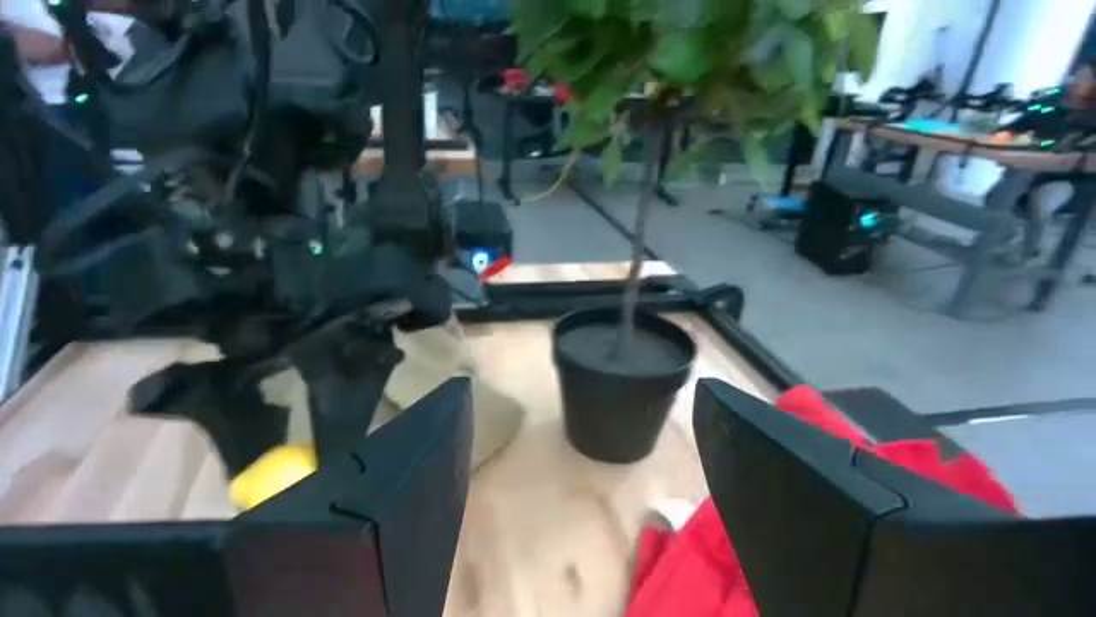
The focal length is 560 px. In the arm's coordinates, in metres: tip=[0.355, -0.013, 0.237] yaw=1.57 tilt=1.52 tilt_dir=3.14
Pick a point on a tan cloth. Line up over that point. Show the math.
Tan cloth: at (439, 360)
Where the gripper would land: below the picture
Offset right in the picture ≈ -0.098 m
Offset up in the picture ≈ 0.364 m
Picture right, in the arm's axes = (cos(yaw), sin(yaw)) = (cos(1.57), sin(1.57)) = (0.001, 1.000)
Picture up, in the arm's axes = (-sin(yaw), cos(yaw)) = (-1.000, 0.001)
Move = offset right × picture right + offset up × picture up = -0.098 × (0.001, 1.000) + 0.364 × (-1.000, 0.001) = (-0.364, -0.098) m
New position = tip + move = (0.355, -0.013) + (-0.364, -0.098) = (-0.009, -0.111) m
Distance to move = √((-0.364)² + (-0.098)²) = 0.377 m
Lined up before moving (within 0.02 m)? 0.377 ≥ 0.02, so no
